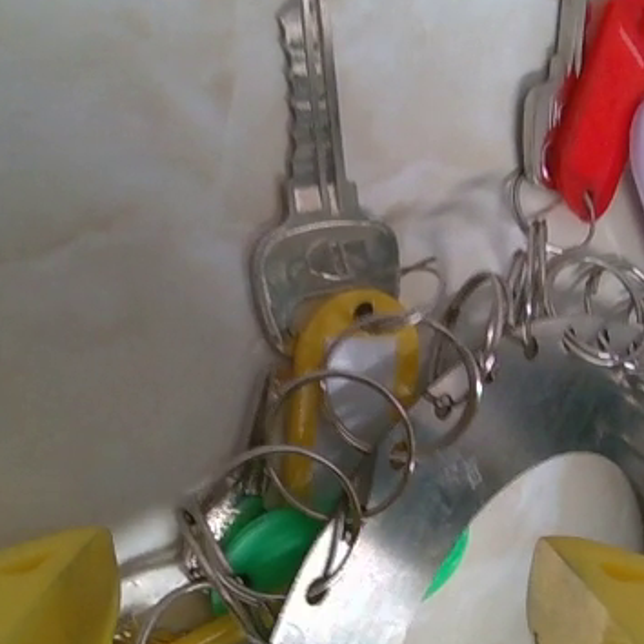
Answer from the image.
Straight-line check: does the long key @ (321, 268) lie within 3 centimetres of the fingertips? no
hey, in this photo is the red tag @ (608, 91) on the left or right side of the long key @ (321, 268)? right
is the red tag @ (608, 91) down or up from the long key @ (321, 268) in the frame up
